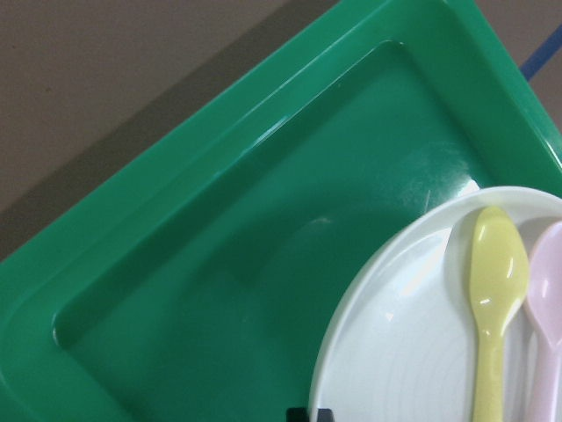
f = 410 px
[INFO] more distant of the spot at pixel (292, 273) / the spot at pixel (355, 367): spot at pixel (292, 273)
